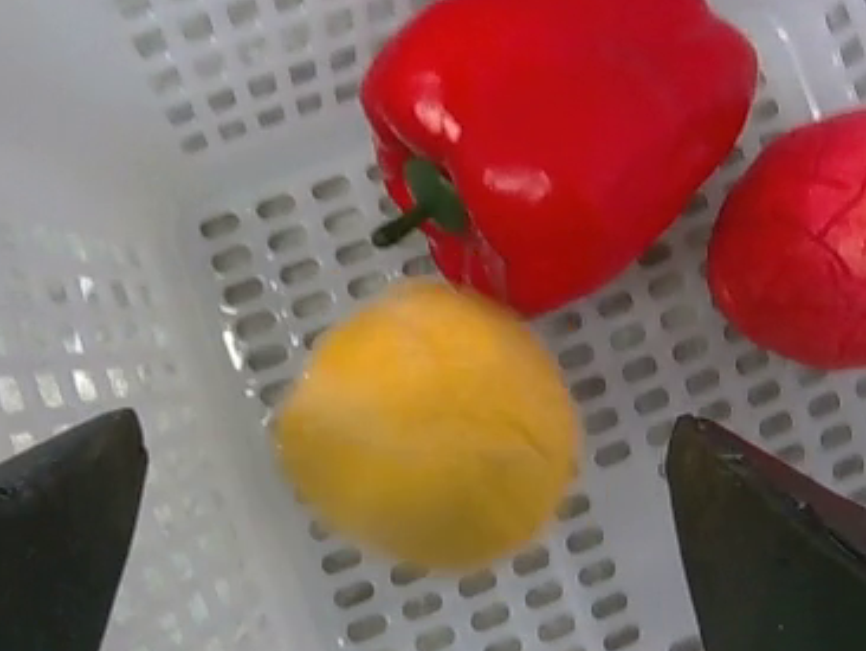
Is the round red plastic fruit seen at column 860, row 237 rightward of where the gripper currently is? Yes
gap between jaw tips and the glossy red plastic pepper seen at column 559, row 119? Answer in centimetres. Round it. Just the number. 8
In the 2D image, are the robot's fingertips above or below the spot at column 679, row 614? Above
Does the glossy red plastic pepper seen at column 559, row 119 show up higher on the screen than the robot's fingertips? Yes
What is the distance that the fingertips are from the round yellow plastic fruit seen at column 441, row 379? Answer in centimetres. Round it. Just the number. 4
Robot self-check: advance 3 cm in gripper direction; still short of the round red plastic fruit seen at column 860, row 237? Yes
